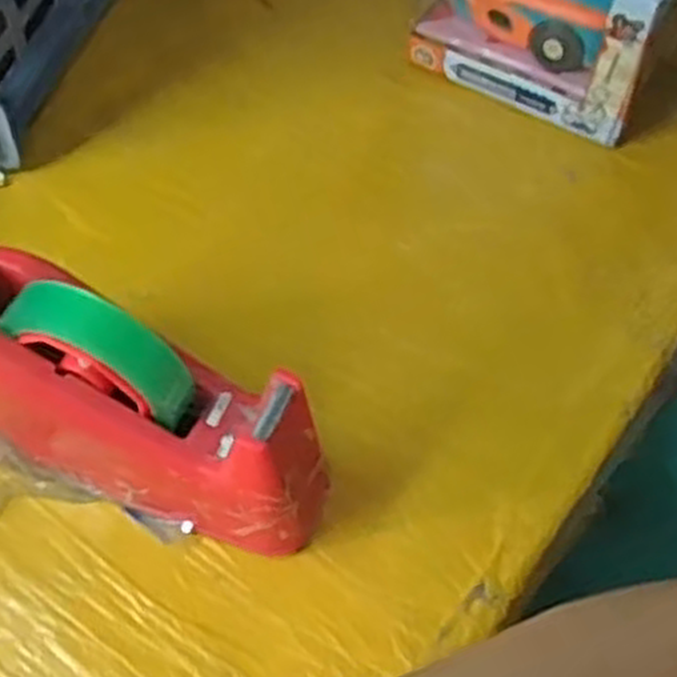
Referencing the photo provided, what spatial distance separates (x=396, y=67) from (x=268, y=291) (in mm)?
227

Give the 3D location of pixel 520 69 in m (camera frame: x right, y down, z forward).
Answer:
(0.128, -0.190, 0.674)

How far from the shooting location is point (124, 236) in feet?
1.97

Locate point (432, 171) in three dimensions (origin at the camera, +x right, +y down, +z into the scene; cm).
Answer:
(6.4, -11.4, 64.6)

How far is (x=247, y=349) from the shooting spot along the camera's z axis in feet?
1.84

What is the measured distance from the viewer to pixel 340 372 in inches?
21.92

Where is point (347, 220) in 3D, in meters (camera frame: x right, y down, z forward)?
(0.006, -0.078, 0.619)

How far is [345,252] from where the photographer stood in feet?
2.00

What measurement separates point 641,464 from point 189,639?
0.97 m

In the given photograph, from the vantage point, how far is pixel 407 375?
0.56m

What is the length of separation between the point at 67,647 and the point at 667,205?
459 millimetres

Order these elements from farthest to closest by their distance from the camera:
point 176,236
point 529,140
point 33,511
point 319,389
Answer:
point 529,140, point 176,236, point 319,389, point 33,511

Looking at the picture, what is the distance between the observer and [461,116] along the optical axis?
674mm

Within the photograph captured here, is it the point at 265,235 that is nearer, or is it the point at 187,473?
the point at 187,473

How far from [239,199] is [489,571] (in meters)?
0.29

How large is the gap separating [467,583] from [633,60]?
0.34 meters

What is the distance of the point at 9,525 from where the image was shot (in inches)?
19.16

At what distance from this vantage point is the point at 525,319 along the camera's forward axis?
58.3 centimetres

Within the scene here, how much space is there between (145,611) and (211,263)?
223 mm

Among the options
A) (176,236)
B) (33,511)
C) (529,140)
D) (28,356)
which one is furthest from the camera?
(529,140)

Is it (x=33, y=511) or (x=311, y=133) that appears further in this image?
(x=311, y=133)

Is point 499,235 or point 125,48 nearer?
point 499,235

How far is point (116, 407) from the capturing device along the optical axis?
44.6cm
